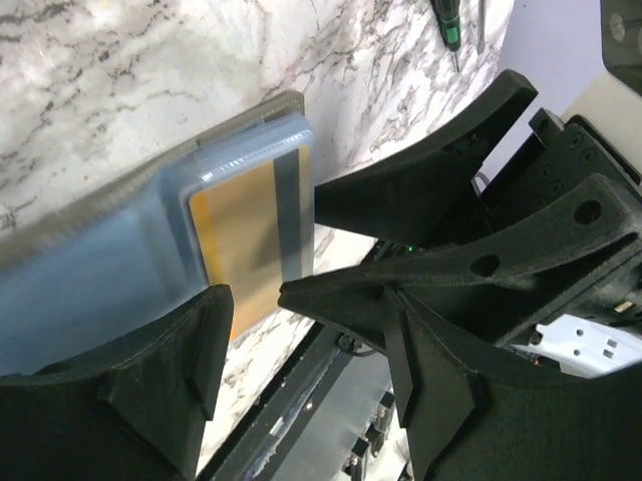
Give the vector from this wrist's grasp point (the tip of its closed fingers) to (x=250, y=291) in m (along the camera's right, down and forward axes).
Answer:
(-0.026, 0.002, 0.027)

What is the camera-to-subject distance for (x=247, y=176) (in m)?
0.14

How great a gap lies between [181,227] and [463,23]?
31.8 centimetres

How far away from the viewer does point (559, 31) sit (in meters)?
0.46

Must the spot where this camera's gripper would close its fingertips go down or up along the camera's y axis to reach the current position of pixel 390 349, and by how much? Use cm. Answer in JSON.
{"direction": "down", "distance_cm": 1.8}

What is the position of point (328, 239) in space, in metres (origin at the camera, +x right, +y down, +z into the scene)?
(0.003, -0.004, 0.276)

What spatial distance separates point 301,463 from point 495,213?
406mm

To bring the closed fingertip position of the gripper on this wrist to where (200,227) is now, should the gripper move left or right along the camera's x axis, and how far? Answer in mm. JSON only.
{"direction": "left", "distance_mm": 37}

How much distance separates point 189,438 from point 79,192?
0.08m

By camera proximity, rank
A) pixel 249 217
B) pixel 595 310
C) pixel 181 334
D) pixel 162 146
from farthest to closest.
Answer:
pixel 595 310, pixel 249 217, pixel 162 146, pixel 181 334

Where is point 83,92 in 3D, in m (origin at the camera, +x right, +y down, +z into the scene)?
(-0.063, -0.040, 0.102)

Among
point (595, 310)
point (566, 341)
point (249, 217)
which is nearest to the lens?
point (249, 217)

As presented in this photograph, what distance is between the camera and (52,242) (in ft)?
0.36

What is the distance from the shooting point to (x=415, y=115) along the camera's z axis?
32.5 cm

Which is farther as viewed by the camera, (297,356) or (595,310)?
(297,356)

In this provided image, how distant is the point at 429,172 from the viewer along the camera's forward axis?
0.19 m

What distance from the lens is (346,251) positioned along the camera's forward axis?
12.33 inches

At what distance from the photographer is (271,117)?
0.17 meters

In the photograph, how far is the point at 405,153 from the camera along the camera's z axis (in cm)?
19.1

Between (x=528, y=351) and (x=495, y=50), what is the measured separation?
0.35 m

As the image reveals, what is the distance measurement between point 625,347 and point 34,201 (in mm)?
441

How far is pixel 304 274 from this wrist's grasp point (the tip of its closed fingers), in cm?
5.1

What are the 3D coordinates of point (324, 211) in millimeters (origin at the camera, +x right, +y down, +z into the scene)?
(0, -17, 204)

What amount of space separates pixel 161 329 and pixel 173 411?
20 millimetres

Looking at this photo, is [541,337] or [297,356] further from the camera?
[541,337]

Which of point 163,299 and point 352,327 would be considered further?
point 352,327

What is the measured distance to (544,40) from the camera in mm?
474
